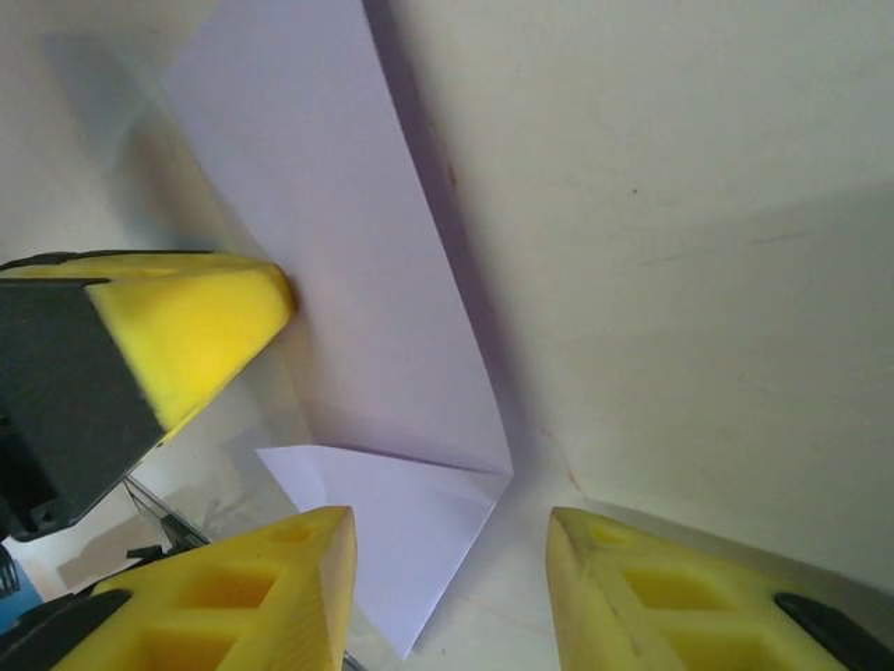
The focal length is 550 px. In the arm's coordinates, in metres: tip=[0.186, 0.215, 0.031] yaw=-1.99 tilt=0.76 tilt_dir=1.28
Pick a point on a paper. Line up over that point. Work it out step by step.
Paper: pixel (277, 90)
Spot straight below the gripper: (528, 465)
Offset right in the image: about -0.069 m
Offset up in the image: about 0.062 m
Image right, in the arm's axes = (cos(yaw), sin(yaw)) = (cos(-1.99), sin(-1.99)) = (-0.407, -0.913)
Image up, in the arm's axes = (-sin(yaw), cos(yaw)) = (0.913, -0.407)
Move = offset right * image right + offset up * image up = -0.069 * (-0.407, -0.913) + 0.062 * (0.913, -0.407) = (0.085, 0.038) m
Goal = tip + move = (0.186, 0.215) + (0.085, 0.038) = (0.271, 0.253) m
Length of the move = sqrt(0.085^2 + 0.038^2) = 0.093 m
Lined up already (within 0.02 m)? 0.093 >= 0.02, so no
